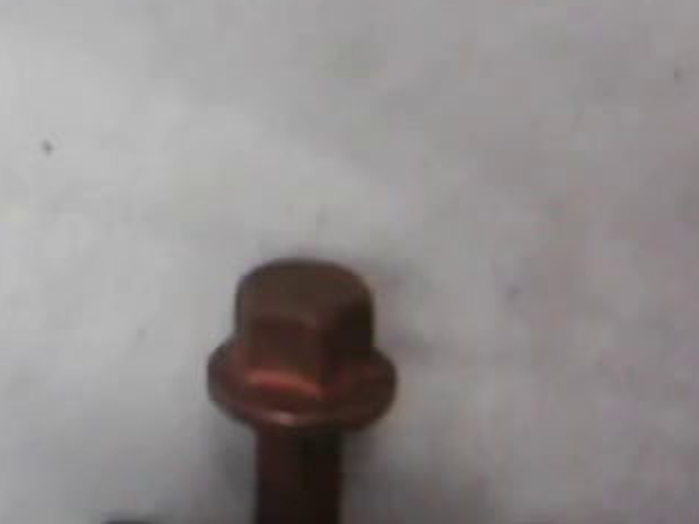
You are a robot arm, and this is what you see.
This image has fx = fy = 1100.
| 3D distance between pixel <5, 5> and the coppery hex-head bolt @ <305, 379> | 46 mm |
| direct distance pixel <75, 113>–pixel <684, 5> | 61 mm |
| camera range to the coppery hex-head bolt @ <305, 379> | 101 mm |
| camera-to-pixel <95, 258> distance | 112 mm |
| estimated depth of pixel <547, 101> | 113 mm |
| pixel <623, 314> depth from viewpoint | 116 mm |
